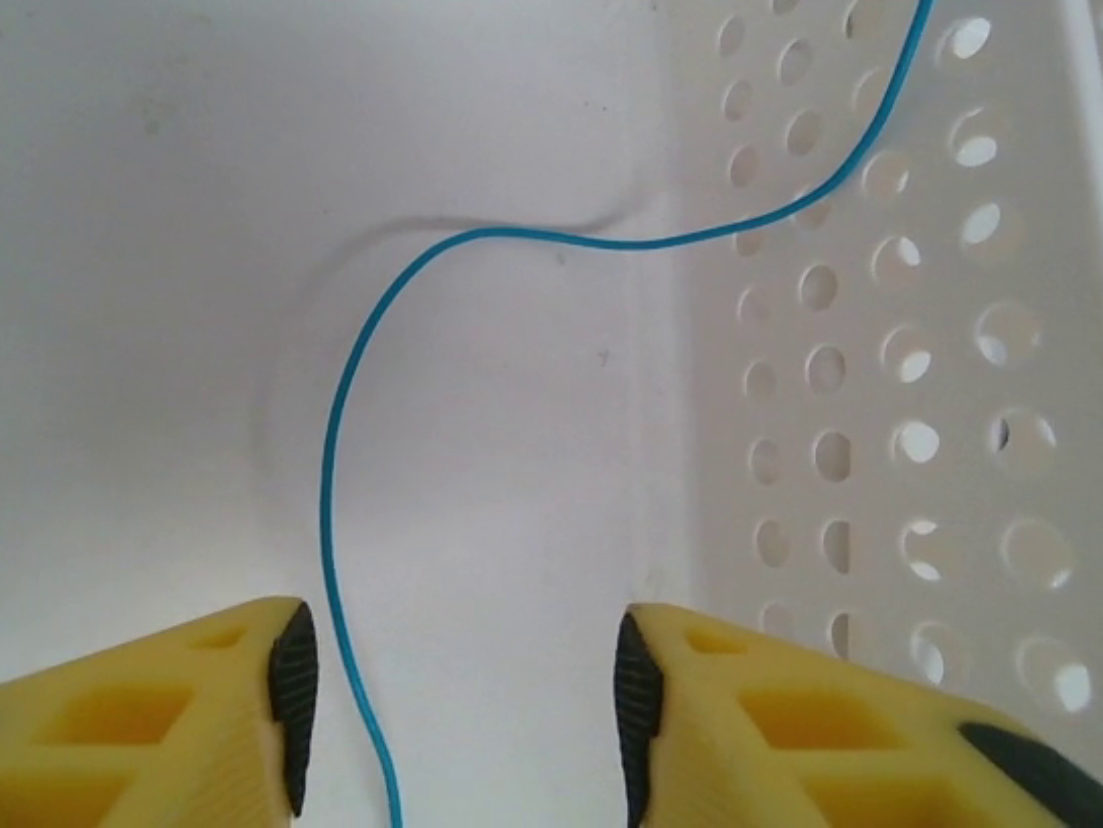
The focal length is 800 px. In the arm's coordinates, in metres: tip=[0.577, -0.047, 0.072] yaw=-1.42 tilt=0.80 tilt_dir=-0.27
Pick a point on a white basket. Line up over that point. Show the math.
White basket: pixel (156, 108)
Spot straight below the gripper: (360, 613)
Gap right in the image: about -0.041 m
Gap up in the image: about 0.085 m
Image right, in the arm's axes = (cos(yaw), sin(yaw)) = (cos(-1.42), sin(-1.42)) = (0.150, -0.989)
Image up, in the arm's axes = (-sin(yaw), cos(yaw)) = (0.989, 0.150)
Move = gap right * image right + gap up * image up = -0.041 * (0.150, -0.989) + 0.085 * (0.989, 0.150) = (0.078, 0.053) m
Target = tip + move = (0.577, -0.047) + (0.078, 0.053) = (0.655, 0.006) m
Length of the move = sqrt(0.078^2 + 0.053^2) = 0.094 m
Lined up before moving (within 0.02 m)? 0.094 >= 0.02, so no
